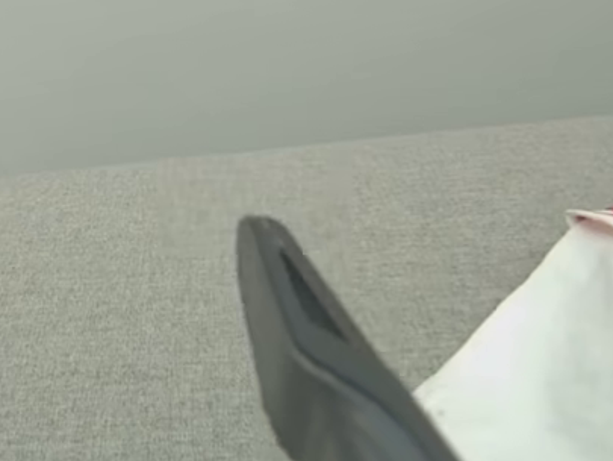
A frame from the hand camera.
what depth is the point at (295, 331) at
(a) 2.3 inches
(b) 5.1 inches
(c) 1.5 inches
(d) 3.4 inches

d

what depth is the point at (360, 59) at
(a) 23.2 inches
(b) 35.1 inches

a

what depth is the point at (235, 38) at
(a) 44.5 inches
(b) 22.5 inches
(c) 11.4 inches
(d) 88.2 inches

b

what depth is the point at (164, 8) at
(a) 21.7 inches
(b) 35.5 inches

a

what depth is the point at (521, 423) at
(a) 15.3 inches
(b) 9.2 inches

b

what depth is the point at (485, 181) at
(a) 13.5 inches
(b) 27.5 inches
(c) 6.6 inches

a

